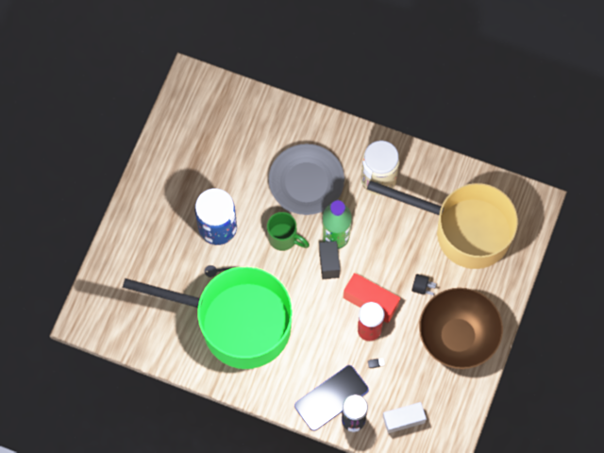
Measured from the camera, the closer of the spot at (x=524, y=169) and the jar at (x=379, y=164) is the jar at (x=379, y=164).
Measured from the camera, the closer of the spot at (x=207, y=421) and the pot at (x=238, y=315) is the pot at (x=238, y=315).
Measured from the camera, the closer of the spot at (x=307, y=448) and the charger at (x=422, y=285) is the charger at (x=422, y=285).
